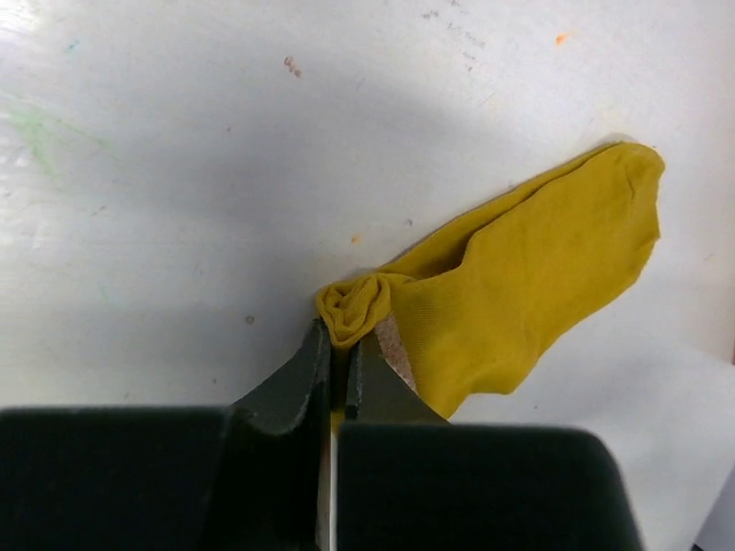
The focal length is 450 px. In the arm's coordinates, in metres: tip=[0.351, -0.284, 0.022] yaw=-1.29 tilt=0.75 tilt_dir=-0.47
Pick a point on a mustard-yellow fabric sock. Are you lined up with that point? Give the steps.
Mustard-yellow fabric sock: pixel (480, 297)
Spot straight below the gripper: (332, 319)
Offset right in the picture ≈ 0.062 m
Offset up in the picture ≈ -0.002 m
Picture right, in the arm's axes = (cos(yaw), sin(yaw)) = (cos(-1.29), sin(-1.29)) = (0.277, -0.961)
Picture up, in the arm's axes = (-sin(yaw), cos(yaw)) = (0.961, 0.277)
Move = offset right · picture right + offset up · picture up = 0.062 · (0.277, -0.961) + (-0.002) · (0.961, 0.277) = (0.015, -0.060) m
New position = tip + move = (0.351, -0.284) + (0.015, -0.060) = (0.366, -0.344) m
Length of the move = √(0.015² + (-0.060)²) = 0.062 m
Lined up (within 0.02 m)? 0.062 ≥ 0.02, so no
